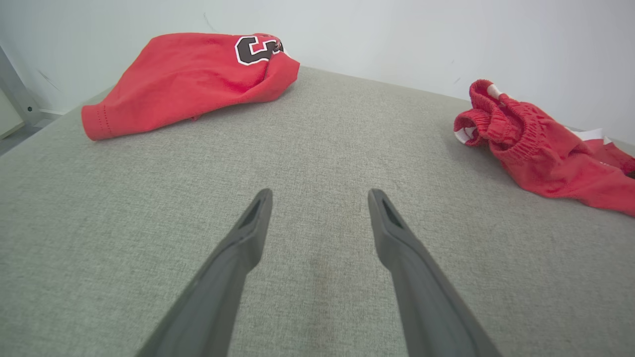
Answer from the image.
pixel (x=76, y=251) depth (from camera):
0.14 meters
nearer of pixel (x=496, y=23) and pixel (x=231, y=141):
pixel (x=231, y=141)
pixel (x=483, y=148) depth (from camera):
0.27 meters
pixel (x=150, y=75) distance to camera:
0.23 meters
pixel (x=73, y=228) depth:
0.15 meters
measured depth of pixel (x=255, y=249):
0.08 meters
dist pixel (x=483, y=148) to pixel (x=73, y=228):
0.37 meters
